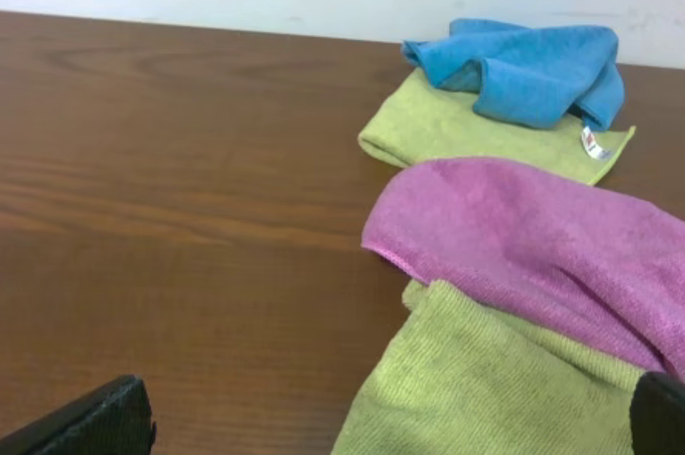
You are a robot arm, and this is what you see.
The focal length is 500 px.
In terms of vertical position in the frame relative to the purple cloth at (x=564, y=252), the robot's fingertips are further down.
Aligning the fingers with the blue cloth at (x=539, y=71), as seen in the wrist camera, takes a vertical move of 15 mm up.
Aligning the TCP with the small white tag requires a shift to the right.
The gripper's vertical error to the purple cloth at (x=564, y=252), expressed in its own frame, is 49 mm down.
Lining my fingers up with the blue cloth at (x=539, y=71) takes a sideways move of 137 mm right.
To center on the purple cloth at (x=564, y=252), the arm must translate right.
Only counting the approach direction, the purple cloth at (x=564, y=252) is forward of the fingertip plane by 164 mm.
